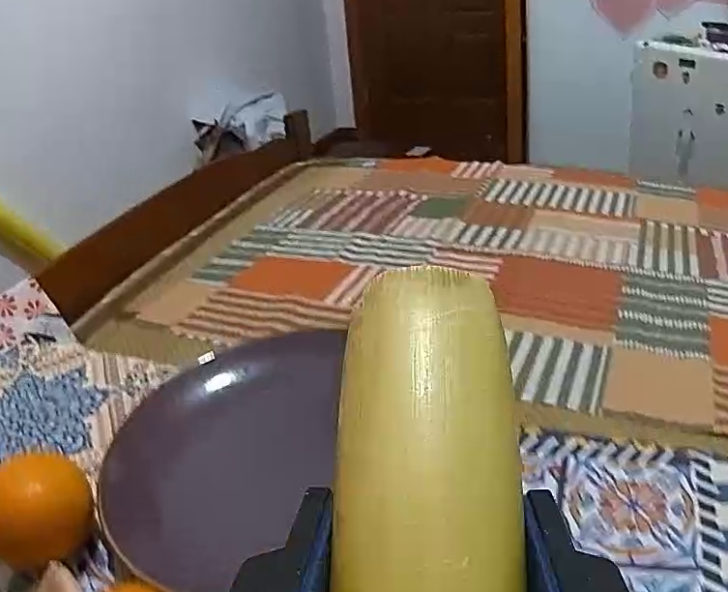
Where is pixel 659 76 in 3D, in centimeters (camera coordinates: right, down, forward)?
(79.0, -62.6, 142.6)

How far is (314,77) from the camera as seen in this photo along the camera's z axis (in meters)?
2.702

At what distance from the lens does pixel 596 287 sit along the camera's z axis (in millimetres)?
779

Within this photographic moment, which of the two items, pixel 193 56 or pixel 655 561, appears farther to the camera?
pixel 193 56

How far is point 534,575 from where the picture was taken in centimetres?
8.8

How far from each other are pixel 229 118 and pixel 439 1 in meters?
1.193

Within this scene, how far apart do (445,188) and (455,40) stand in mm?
1653

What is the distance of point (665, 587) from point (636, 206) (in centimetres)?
96.4

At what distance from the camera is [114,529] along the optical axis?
0.768ft

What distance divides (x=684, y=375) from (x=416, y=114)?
93.84 inches

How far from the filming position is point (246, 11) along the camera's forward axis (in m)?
2.152

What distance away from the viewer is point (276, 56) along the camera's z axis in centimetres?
239.4

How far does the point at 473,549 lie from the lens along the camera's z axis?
0.290ft

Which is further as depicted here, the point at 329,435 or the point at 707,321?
the point at 707,321

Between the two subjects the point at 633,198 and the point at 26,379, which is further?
the point at 633,198

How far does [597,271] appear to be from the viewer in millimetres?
820

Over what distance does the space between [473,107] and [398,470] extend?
8.932 feet

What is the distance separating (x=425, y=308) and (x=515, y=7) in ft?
6.541

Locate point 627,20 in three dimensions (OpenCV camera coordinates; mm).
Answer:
(836, -935, 1691)

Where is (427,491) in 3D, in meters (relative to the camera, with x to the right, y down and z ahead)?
(0.010, 0.032, 0.095)

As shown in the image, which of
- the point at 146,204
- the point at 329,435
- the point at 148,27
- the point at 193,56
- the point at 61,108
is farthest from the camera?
the point at 193,56

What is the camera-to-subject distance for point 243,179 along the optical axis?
1.254 m

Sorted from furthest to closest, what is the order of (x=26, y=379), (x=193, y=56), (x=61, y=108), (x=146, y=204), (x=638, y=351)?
(x=193, y=56), (x=61, y=108), (x=146, y=204), (x=638, y=351), (x=26, y=379)
